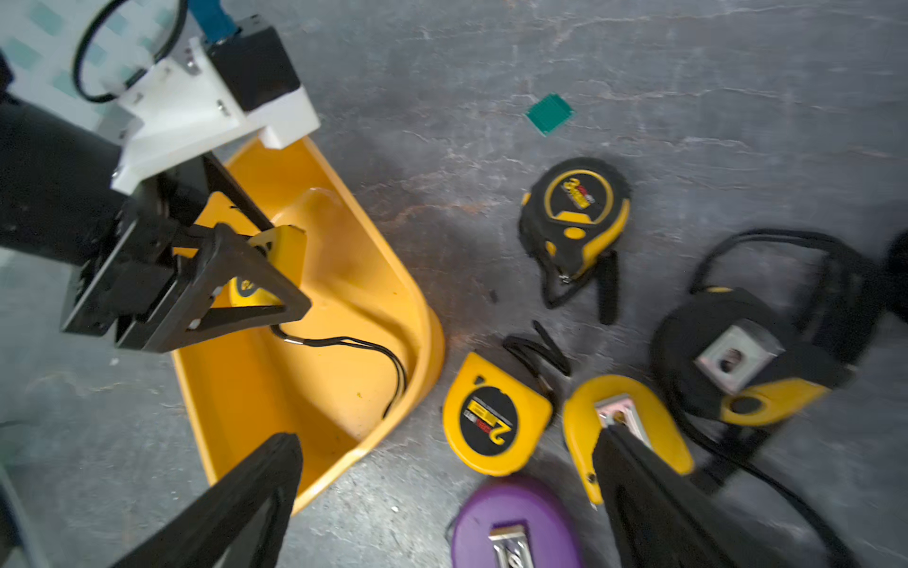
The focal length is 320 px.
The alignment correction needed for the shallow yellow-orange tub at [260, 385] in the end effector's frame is 0.15 metres left and 0.10 metres down.
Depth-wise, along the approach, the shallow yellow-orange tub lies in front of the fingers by 0.13 metres.
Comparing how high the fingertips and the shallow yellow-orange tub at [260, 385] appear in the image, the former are lower.
